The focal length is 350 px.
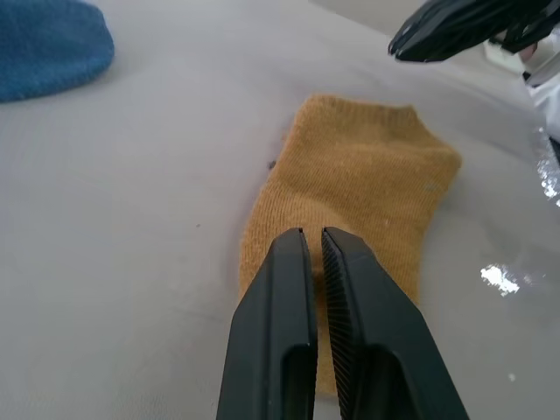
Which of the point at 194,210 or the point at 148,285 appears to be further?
the point at 194,210

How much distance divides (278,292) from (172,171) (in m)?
0.10

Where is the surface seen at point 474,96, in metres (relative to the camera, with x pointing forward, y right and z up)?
(0.301, 0.172, 0.101)

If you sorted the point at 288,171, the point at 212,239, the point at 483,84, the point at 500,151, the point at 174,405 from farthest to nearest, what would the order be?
the point at 483,84 → the point at 500,151 → the point at 288,171 → the point at 212,239 → the point at 174,405

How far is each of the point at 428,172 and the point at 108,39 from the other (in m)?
0.18

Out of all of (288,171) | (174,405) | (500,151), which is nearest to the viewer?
(174,405)

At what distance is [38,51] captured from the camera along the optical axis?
0.16m

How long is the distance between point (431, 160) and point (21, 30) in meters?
0.20

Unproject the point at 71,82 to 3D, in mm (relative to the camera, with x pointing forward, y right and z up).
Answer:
(165, -100, 62)

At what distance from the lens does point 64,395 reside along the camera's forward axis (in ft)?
0.28

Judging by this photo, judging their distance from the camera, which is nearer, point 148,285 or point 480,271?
point 148,285

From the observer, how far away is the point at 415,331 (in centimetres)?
6.2

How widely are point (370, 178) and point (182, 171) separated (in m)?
0.08

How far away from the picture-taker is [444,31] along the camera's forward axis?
0.18 meters

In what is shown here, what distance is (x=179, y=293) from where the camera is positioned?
110 mm

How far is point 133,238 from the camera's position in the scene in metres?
0.12

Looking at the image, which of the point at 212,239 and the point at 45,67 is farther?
the point at 45,67

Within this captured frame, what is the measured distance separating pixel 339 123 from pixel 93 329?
0.463ft

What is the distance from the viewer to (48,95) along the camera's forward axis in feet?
0.52

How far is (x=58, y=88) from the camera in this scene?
0.16 m

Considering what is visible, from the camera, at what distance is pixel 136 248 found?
117 mm

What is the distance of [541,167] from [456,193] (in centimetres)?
10.1

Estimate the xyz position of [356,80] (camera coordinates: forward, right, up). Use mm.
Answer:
(252, 57, 96)
